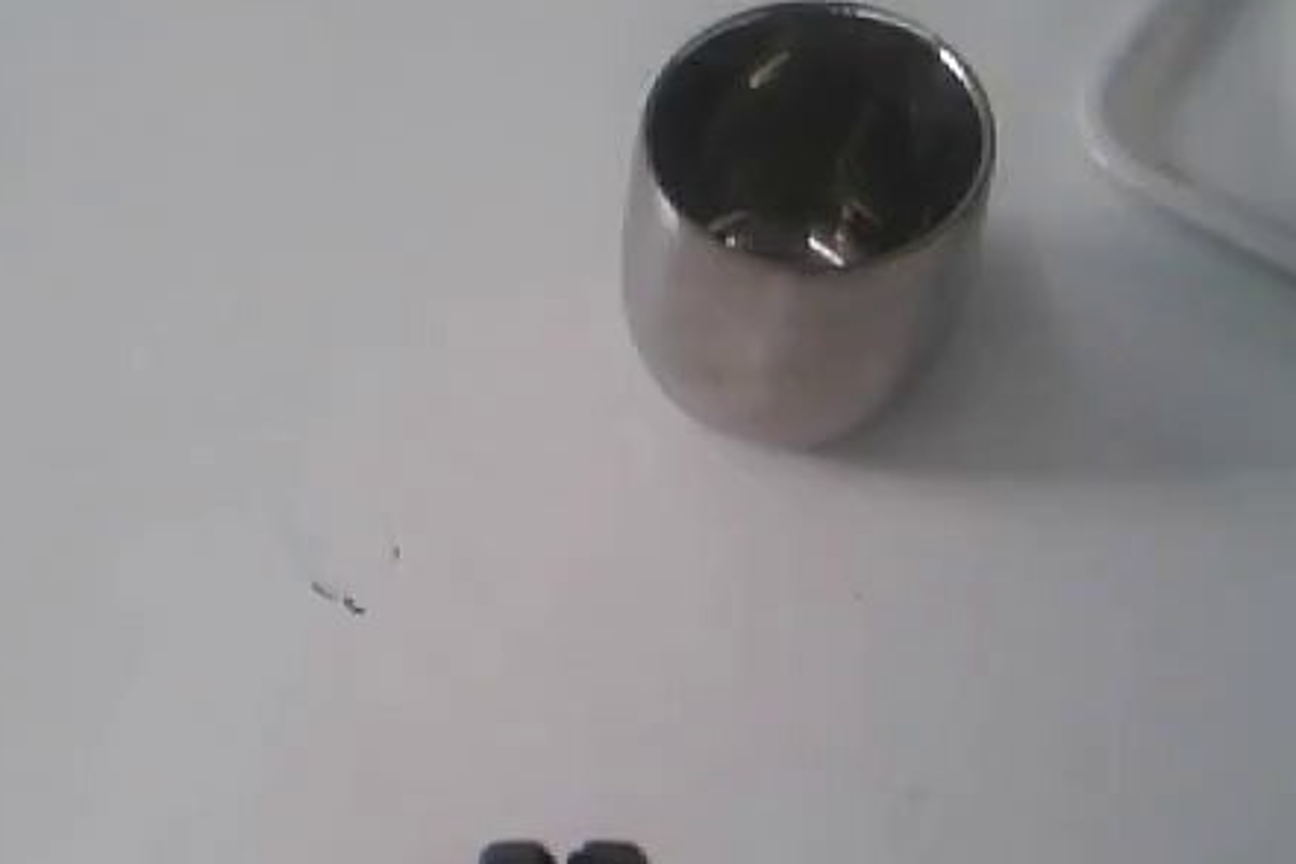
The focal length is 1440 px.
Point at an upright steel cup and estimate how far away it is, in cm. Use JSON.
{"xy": [809, 218], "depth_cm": 32.9}
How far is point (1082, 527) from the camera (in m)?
0.318
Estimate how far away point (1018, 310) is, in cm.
34.5
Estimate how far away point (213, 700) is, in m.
0.306
